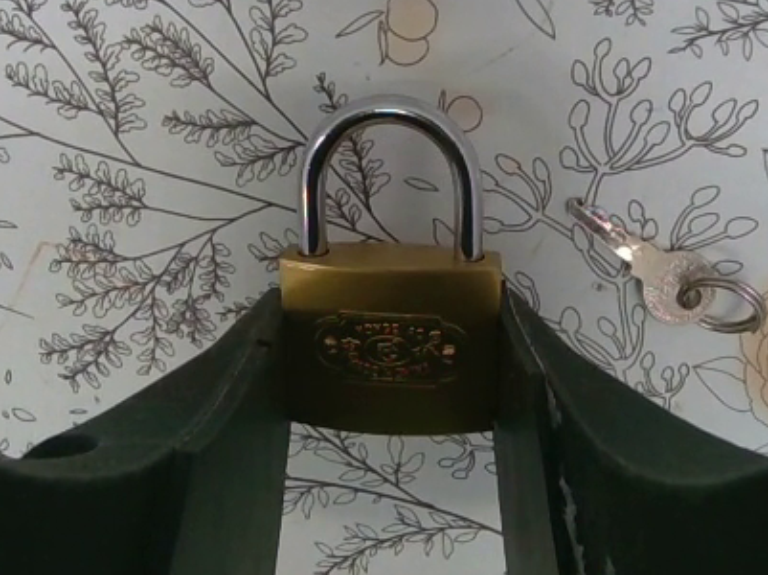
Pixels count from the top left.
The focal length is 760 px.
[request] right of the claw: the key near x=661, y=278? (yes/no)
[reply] Yes.
